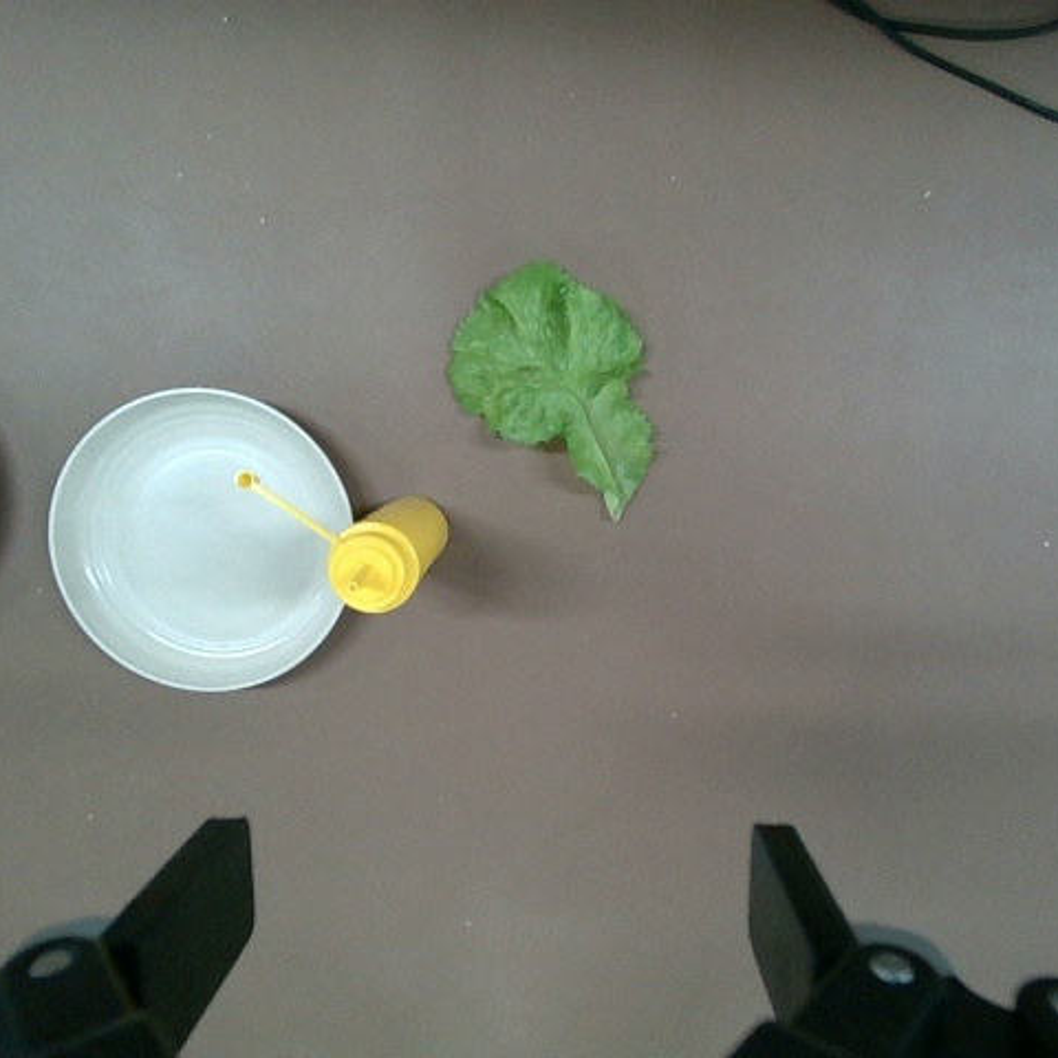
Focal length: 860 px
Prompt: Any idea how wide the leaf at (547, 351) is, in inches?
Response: 5.6 inches

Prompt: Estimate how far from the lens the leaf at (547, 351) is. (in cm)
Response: 55.0 centimeters

